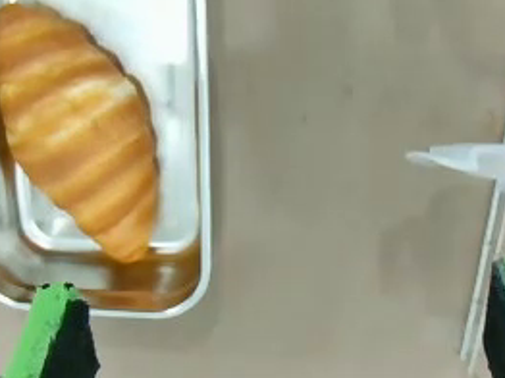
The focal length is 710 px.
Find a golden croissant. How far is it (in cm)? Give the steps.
Location: (76, 116)
Endpoints: (27, 173), (128, 80)
Apparent span = √((128 − 27)² + (173 − 80)²) = 137 px
Physical span ≈ 6.8 cm
Distance from the camera = focal length × physical span ÷ apparent span = 710 × 6.8 ÷ 137 = 35.2 cm
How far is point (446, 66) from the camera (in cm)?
35.7
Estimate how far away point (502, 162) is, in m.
0.236
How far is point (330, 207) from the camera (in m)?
0.380
